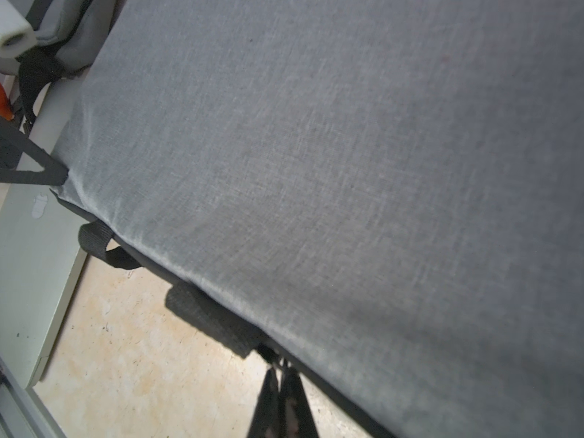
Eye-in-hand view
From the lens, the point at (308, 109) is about 4.4 inches away.
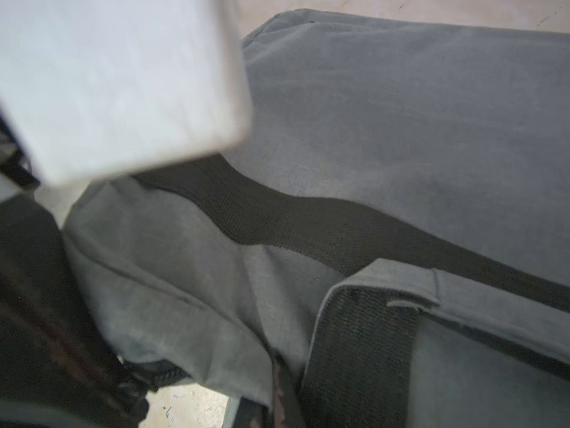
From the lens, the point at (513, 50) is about 6.9 inches away.
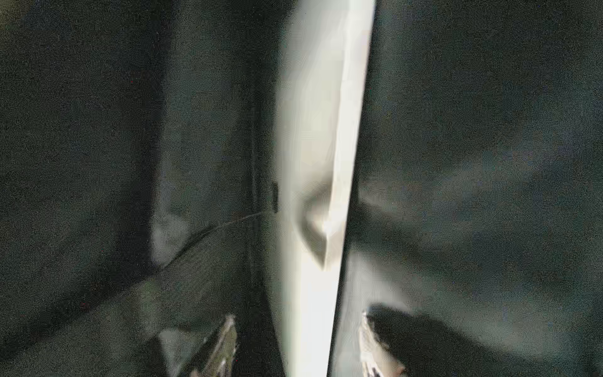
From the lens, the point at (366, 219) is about 3.6 inches away.
